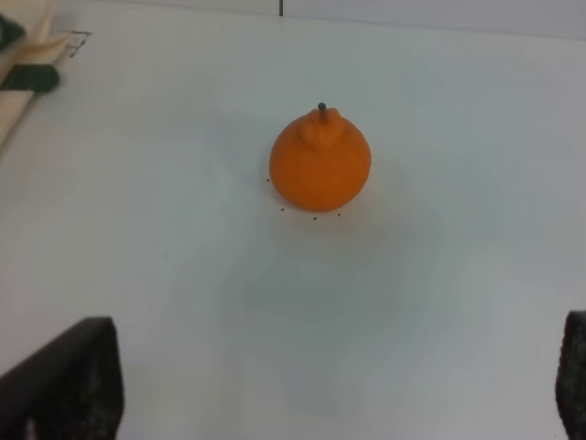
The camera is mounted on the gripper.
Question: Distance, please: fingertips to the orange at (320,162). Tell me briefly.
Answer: The separation between the fingertips and the orange at (320,162) measures 34.1 centimeters.

